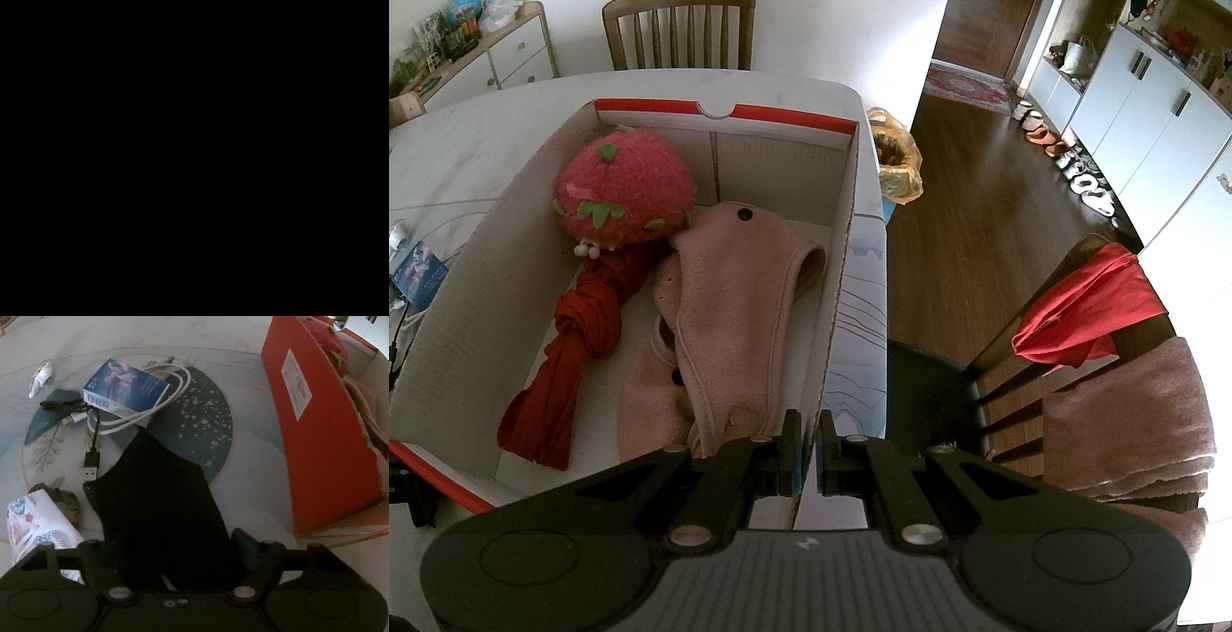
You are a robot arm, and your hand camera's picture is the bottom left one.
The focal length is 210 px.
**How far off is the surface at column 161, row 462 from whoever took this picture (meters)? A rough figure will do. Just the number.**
0.18

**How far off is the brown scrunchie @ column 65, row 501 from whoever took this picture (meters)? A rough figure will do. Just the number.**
0.15

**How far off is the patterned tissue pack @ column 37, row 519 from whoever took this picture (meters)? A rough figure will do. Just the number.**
0.13

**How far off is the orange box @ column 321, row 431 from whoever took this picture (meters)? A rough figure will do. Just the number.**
0.14

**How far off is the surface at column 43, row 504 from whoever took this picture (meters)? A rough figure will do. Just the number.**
0.14

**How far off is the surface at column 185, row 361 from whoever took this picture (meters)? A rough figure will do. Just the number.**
0.26

